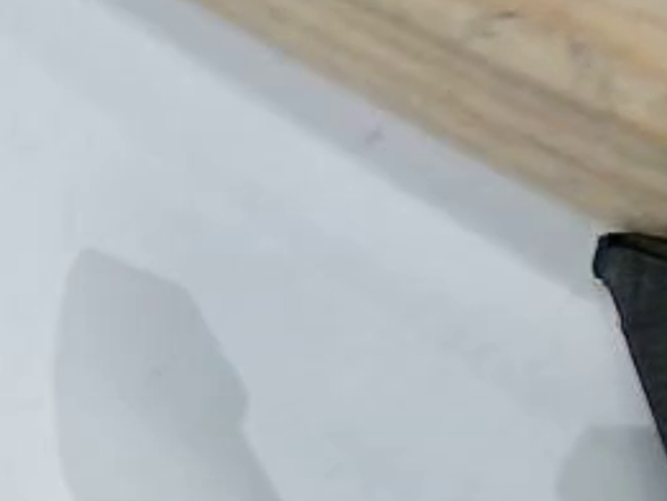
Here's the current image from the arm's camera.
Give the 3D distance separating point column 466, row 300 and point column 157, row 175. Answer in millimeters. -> 56 mm
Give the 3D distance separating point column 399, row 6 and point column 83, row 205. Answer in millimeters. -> 69 mm
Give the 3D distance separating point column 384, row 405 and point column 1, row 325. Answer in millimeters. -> 67 mm
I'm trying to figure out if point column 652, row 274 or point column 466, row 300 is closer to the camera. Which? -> point column 652, row 274
